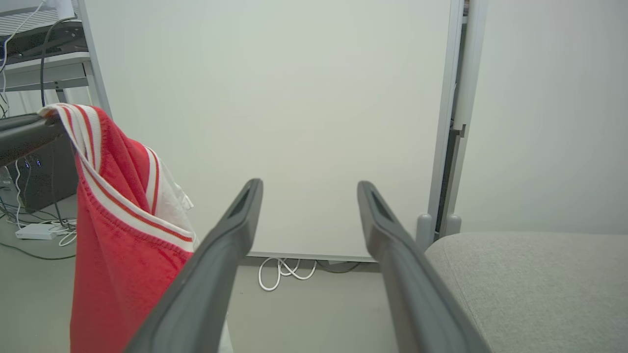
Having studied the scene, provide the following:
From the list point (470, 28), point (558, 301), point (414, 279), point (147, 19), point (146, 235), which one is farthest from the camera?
point (147, 19)

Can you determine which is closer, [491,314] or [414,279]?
[414,279]

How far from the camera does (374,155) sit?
2.164ft

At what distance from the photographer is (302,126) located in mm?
659

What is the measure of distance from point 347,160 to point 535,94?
1.565 ft

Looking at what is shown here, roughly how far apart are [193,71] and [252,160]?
0.289m

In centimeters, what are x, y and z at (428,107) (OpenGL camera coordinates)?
(29.4, 17.3, -59.8)

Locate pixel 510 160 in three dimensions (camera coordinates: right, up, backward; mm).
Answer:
(522, 41, -612)

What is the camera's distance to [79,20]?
77.8 centimetres

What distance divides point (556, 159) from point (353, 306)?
0.674 meters

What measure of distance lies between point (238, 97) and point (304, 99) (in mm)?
183

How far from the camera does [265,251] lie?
82.9 cm

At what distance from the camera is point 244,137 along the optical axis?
2.276ft

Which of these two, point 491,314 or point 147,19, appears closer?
point 491,314

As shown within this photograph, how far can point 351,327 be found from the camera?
0.636 metres

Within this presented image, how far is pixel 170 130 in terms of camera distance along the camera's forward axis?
28.25 inches

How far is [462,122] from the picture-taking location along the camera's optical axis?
601mm

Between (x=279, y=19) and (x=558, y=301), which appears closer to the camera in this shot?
(x=558, y=301)

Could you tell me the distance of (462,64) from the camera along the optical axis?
1.846ft

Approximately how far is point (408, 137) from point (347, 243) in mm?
378

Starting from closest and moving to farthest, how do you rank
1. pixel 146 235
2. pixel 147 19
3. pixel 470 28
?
pixel 146 235, pixel 470 28, pixel 147 19

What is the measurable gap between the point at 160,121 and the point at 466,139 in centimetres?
86.5

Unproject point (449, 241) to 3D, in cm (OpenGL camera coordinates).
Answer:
(25.1, -12.0, -43.1)
